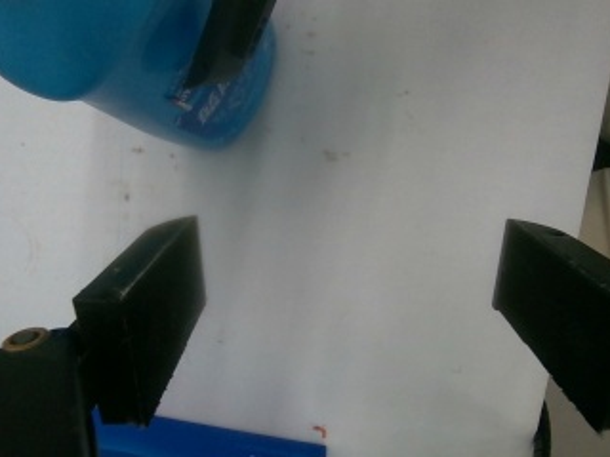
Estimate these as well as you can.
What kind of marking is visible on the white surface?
Small brownish spots and smudges
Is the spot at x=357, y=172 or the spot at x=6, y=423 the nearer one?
The spot at x=6, y=423.
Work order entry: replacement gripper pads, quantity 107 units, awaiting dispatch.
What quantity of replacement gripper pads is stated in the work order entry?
107 units
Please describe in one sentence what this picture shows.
The picture shows two black gripper fingers above a scuffed white surface, with a rounded blue object at the upper left and a flat blue item along the lower edge.
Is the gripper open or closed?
It is open.
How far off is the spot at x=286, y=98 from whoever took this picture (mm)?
About 262 mm.
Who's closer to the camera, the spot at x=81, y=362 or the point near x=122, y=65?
The spot at x=81, y=362.
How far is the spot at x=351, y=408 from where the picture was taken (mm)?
About 284 mm.
